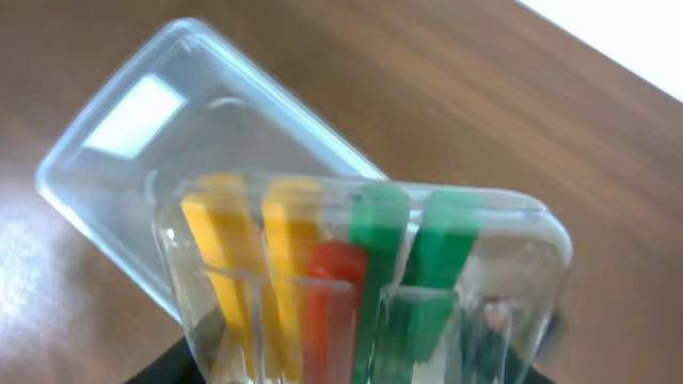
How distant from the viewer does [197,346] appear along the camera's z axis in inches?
2.64

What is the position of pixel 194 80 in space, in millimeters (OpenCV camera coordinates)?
(-158, -122, 380)

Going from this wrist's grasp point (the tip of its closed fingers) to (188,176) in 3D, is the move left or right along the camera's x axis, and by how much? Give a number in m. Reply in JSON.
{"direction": "left", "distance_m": 0.160}

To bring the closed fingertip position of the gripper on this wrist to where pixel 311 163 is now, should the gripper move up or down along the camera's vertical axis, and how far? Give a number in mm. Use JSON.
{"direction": "up", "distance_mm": 63}

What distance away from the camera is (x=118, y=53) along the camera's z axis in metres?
0.387

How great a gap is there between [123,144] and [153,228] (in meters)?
0.099

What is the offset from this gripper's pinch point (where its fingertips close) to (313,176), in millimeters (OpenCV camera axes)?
(-26, -50, 271)

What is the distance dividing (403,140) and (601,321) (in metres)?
0.271

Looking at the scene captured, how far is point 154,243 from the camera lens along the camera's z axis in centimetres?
36.2

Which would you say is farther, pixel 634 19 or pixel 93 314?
pixel 93 314

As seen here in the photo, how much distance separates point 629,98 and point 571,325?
24.9 cm

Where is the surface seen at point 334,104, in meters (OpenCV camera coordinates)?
(-0.004, -0.094, 0.375)

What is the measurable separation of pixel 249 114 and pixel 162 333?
0.246 m

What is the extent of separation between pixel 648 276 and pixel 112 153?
1.893 feet

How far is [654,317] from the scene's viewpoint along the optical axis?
346 mm

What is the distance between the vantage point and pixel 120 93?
0.381 metres

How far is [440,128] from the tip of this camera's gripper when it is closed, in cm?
31.3

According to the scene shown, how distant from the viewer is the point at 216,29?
387mm

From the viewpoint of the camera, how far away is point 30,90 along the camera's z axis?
385 millimetres

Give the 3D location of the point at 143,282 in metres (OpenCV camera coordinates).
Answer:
(-0.204, 0.096, 0.360)

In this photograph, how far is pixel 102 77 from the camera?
385 mm

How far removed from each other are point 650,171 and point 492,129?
0.556ft

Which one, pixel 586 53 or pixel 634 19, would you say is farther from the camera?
pixel 586 53

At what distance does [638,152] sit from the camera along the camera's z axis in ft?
1.190
